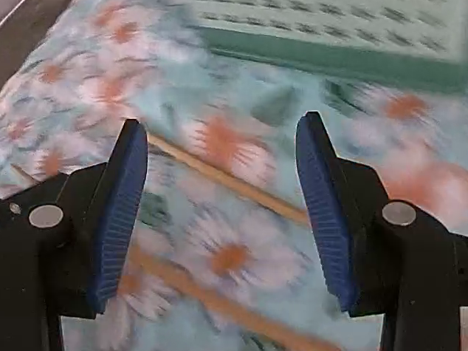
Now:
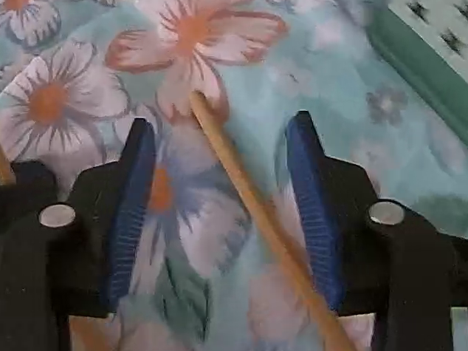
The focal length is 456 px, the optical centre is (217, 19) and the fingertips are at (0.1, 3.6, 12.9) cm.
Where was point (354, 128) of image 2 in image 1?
[207, 90]
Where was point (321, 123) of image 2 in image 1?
[185, 96]
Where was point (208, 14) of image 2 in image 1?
[116, 81]
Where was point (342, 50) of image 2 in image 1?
[187, 61]
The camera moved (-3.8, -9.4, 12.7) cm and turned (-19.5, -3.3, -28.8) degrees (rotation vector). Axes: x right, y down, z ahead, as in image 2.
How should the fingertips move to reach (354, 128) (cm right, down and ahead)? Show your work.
Same point in image 1: (207, 90)
Lens distortion: small
With the camera's turn undone = (207, 90) rotated by (19.5, 3.3, 28.8) degrees = (238, -67)
Parallax in y = -67 - 128 = -195 px
Pixels from centre = -67 - 19 = -86 px
Depth = (focal length × move down - pixels from centre × move ahead) / parallax = (456 × (-9.4) - (-86) × 12.7) / (-195) = (-4286.4 - (-1092.2)) / (-195) = -3194.2 / (-195) = 16.4 cm
Right of the camera ≈ 5.2 cm
Down from the camera ≈ 4.1 cm
From the fingertips = (right, down, depth) - fingertips = (5.2, 4.1, 16.4) - (0.1, 3.6, 12.9) = (5.1, 0.5, 3.5) cm
Between the fingers? no
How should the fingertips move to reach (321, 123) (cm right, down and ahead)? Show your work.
Same point in image 1: (185, 96)
Lens distortion: small
With the camera's turn undone = (185, 96) rotated by (19.5, 3.3, 28.8) degrees = (216, -73)
Parallax in y = -73 - 123 = -196 px
Pixels from centre = -73 - 19 = -92 px
Depth = (focal length × move down - pixels from centre × move ahead) / parallax = (456 × (-9.4) - (-92) × 12.7) / (-196) = (-4286.4 - (-1168.4)) / (-196) = -3118 / (-196) = 15.9 cm
Right of the camera ≈ 3.8 cm
Down from the camera ≈ 3.8 cm
From the fingertips = (right, down, depth) - fingertips = (3.8, 3.8, 15.9) - (0.1, 3.6, 12.9) = (3.7, 0.2, 3.0) cm
Between the fingers? no
